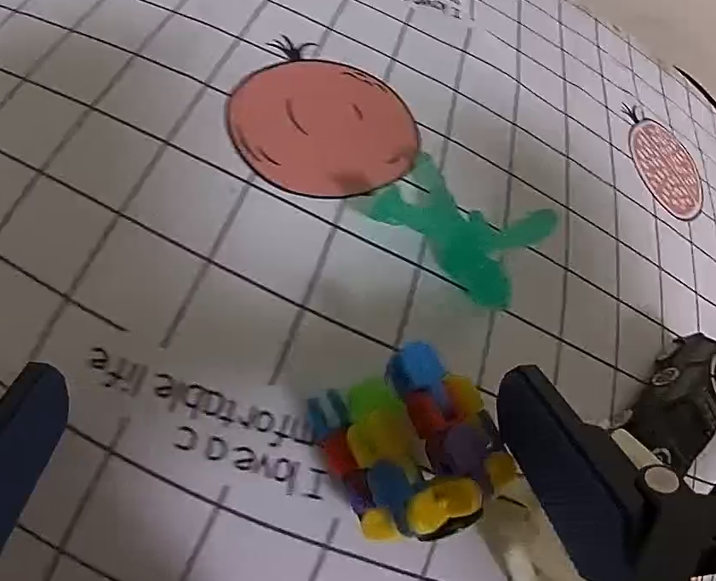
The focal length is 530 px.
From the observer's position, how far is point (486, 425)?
0.11 meters

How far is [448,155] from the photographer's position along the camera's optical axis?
189mm

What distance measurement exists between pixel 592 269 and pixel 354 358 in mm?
109

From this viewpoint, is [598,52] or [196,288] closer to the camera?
[196,288]

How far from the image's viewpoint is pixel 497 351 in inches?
6.42

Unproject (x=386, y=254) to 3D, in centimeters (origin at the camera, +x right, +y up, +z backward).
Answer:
(0.9, 1.1, -16.2)

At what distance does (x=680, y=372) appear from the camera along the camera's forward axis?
0.531 ft

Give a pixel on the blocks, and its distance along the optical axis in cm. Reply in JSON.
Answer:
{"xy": [409, 454], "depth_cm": 10.9}

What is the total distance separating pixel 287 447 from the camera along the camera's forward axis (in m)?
0.13

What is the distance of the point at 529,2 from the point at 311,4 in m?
0.15

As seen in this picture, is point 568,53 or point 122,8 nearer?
point 122,8

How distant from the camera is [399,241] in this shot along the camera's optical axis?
0.544 ft

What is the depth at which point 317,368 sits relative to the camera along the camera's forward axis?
0.14m

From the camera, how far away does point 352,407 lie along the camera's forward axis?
12.3 centimetres

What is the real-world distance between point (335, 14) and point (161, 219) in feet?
0.41

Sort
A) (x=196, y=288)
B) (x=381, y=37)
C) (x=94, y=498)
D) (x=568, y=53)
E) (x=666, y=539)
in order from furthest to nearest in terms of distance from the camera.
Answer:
(x=568, y=53)
(x=381, y=37)
(x=196, y=288)
(x=94, y=498)
(x=666, y=539)

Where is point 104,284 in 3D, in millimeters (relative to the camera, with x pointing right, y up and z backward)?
(-67, 0, -128)

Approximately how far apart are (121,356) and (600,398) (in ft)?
0.51
